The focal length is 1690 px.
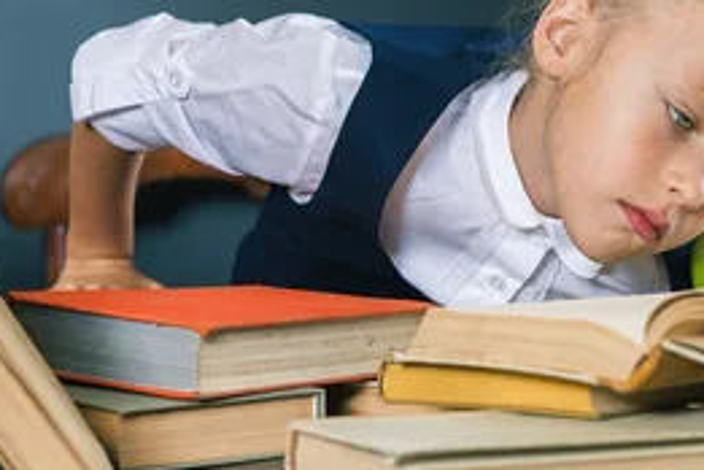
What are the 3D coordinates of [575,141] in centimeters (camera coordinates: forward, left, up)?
(163, -22, 9)

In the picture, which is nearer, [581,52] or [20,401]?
[20,401]

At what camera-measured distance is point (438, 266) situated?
1.84 meters

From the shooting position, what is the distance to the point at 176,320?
0.82m

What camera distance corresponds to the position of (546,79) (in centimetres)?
180

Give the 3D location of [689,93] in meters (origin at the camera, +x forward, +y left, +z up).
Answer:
(1.55, -0.31, 0.13)

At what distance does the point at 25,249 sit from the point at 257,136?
928mm

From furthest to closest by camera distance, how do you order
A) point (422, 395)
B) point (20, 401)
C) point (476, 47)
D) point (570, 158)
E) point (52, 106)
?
point (52, 106) > point (476, 47) > point (570, 158) > point (422, 395) > point (20, 401)

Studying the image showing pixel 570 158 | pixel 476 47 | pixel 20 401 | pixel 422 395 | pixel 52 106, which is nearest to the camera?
pixel 20 401

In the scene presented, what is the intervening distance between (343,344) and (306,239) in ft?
3.27

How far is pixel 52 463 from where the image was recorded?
2.24 ft

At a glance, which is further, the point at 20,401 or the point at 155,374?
the point at 155,374

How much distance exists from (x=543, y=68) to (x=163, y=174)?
747mm

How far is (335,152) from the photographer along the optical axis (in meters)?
1.76

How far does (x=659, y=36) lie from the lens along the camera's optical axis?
63.1 inches

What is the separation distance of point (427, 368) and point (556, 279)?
3.42ft

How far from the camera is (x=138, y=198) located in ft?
8.31

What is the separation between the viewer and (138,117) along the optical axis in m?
1.90

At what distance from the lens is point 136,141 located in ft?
6.39

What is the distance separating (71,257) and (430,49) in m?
0.46

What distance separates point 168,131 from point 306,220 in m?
0.18

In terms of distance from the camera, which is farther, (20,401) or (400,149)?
(400,149)

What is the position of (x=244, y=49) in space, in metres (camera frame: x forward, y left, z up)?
(1.86, 0.12, 0.20)
